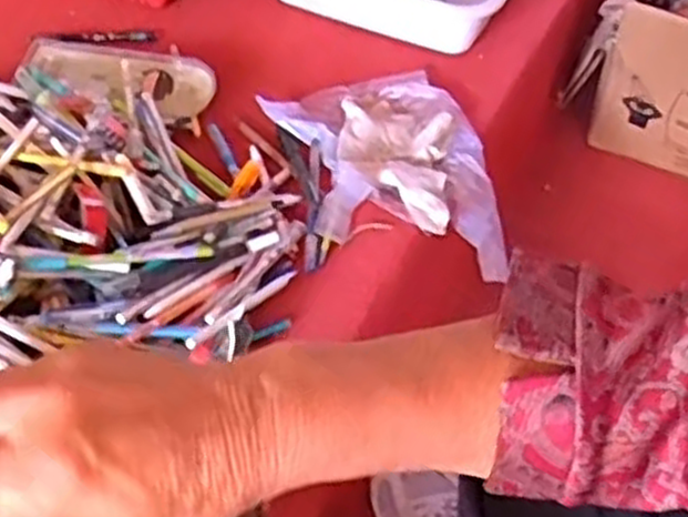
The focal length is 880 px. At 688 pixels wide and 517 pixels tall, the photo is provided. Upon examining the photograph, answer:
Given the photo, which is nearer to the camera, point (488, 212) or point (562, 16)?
point (488, 212)

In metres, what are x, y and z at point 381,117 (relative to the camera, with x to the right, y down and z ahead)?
(0.038, -0.143, 0.886)

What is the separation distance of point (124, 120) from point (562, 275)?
566 mm

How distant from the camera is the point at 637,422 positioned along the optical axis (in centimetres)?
31.3

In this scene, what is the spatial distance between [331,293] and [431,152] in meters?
0.182

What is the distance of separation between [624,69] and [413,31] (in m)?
0.264

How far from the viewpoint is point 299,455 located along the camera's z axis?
30.2 cm

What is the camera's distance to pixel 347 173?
2.610 ft

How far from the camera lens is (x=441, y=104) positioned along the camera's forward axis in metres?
0.887

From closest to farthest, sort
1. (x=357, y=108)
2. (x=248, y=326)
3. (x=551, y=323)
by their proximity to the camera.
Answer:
(x=551, y=323), (x=248, y=326), (x=357, y=108)

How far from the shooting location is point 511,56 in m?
1.024

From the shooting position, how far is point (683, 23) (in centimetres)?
93.0

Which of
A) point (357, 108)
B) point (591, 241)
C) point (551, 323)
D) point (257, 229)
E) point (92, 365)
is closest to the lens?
point (92, 365)

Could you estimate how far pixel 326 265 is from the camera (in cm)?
76.8

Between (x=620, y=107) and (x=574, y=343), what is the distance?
0.823m

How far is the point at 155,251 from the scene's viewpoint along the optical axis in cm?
72.1

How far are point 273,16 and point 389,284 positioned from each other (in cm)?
39.9

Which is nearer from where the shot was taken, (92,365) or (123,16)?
(92,365)

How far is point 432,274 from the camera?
79.8 cm

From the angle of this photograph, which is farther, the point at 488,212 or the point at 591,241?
the point at 591,241

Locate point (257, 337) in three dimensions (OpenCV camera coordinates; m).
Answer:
(-0.071, 0.065, 0.713)

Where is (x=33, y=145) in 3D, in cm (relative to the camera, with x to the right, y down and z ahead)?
(-28.1, -10.2, 77.8)

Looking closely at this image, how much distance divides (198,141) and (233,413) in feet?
1.949
